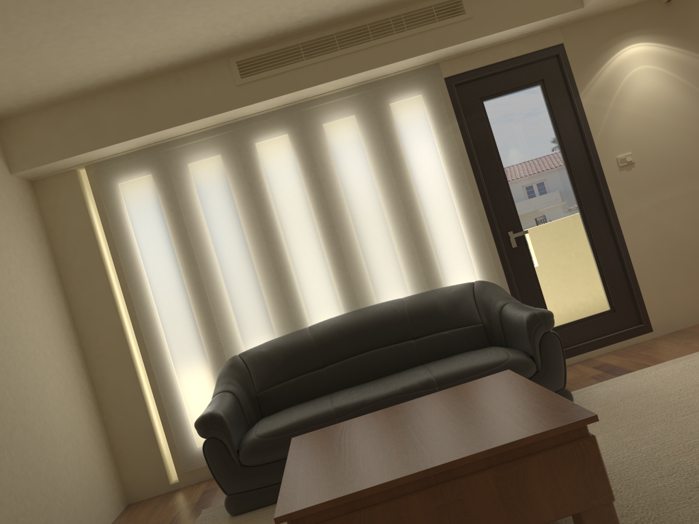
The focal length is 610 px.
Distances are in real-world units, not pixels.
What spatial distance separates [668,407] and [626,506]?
1.10 meters

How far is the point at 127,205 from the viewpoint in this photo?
4.68 meters

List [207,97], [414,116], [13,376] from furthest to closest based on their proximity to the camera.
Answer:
[414,116] → [207,97] → [13,376]

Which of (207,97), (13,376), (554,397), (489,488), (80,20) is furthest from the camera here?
(207,97)

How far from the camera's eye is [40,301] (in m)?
4.24

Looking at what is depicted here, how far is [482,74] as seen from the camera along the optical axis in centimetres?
482

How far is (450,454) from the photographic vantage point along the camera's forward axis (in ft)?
7.17

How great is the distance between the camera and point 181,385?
4.66 m

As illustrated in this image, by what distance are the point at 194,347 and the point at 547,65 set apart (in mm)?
3585

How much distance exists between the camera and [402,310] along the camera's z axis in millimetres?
4360

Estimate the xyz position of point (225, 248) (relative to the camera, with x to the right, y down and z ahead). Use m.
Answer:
(-0.96, -0.11, 4.70)

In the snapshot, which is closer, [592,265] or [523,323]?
[523,323]

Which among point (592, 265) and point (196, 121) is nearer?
point (196, 121)

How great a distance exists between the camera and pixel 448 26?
452cm

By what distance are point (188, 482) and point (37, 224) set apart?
89.2 inches

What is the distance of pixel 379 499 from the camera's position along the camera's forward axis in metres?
2.13

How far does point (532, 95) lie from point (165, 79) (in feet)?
9.38

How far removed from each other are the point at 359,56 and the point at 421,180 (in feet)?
3.43

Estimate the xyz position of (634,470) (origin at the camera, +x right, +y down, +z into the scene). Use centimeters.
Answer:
(127, 93, 269)

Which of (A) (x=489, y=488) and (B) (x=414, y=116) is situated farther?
(B) (x=414, y=116)

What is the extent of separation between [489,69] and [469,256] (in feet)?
4.91

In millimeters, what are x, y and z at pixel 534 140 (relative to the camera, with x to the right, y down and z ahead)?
(1489, -977, 4880)

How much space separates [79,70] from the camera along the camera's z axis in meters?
3.98
